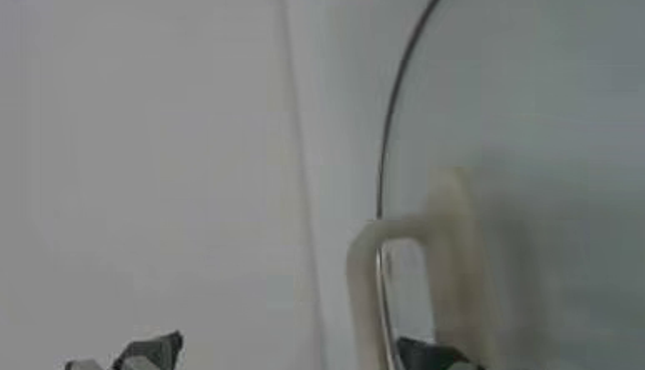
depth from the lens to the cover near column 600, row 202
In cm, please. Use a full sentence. The estimated depth of the cover near column 600, row 202 from the camera is 18.7 cm.
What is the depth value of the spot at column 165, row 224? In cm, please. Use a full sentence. The depth of the spot at column 165, row 224 is 51.0 cm.
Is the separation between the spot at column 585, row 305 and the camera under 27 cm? Yes
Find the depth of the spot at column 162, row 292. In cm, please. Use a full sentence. Measured from the camera, the spot at column 162, row 292 is 50.6 cm away.
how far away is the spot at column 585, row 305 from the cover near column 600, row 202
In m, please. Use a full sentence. distance from the cover near column 600, row 202 to the spot at column 585, row 305 is roughly 0.038 m
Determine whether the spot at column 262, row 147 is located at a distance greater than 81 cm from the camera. No
